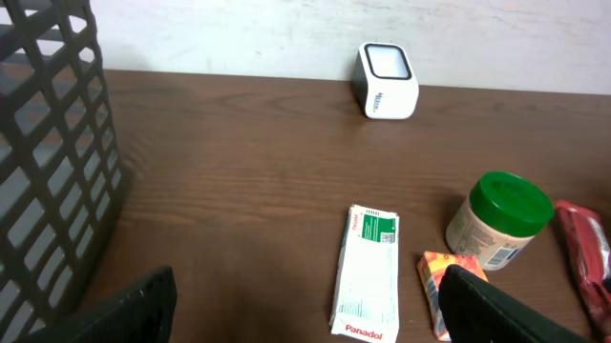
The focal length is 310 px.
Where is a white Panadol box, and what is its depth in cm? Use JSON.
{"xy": [366, 303], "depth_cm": 25.6}
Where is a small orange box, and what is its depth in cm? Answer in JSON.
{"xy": [435, 261], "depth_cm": 28.7}
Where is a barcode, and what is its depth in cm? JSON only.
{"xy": [387, 237], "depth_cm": 31.0}
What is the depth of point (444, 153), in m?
0.472
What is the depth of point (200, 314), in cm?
25.8
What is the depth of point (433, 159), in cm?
45.8
